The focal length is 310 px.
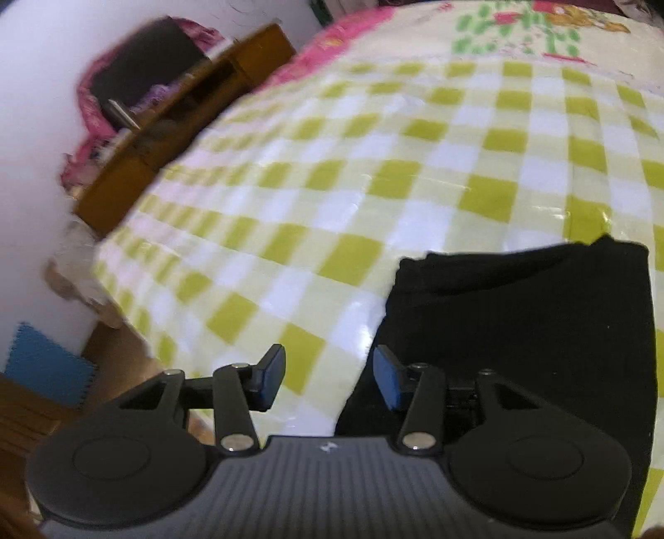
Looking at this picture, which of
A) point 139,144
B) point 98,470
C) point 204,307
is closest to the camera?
point 98,470

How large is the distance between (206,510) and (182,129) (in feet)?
4.598

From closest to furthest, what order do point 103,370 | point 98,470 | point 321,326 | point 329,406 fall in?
point 98,470
point 329,406
point 321,326
point 103,370

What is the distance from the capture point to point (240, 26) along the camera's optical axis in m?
1.477

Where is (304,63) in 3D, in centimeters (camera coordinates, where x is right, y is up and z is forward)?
(-8.1, 72.4, 85.6)

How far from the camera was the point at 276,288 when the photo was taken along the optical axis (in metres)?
0.338

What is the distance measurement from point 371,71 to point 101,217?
111.7 cm

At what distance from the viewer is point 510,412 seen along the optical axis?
0.197 ft

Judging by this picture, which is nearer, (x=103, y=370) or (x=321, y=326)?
(x=321, y=326)

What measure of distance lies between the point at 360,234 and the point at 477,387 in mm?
258

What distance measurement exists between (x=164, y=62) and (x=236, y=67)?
41.9cm

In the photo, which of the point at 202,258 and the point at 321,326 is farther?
the point at 202,258

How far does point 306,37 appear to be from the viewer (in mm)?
1839

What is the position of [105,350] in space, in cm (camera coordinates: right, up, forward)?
(-121.9, -38.8, 134.9)

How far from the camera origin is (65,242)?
1148 mm

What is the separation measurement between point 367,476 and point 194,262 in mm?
456

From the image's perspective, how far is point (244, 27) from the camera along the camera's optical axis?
149.5 cm

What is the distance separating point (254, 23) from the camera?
1528mm

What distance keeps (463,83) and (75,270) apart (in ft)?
5.762

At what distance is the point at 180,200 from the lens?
2.037 feet

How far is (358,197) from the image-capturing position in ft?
1.155

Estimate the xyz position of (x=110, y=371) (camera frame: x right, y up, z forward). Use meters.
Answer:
(-1.097, -0.465, 1.233)

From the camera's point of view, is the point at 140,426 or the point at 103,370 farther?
the point at 103,370
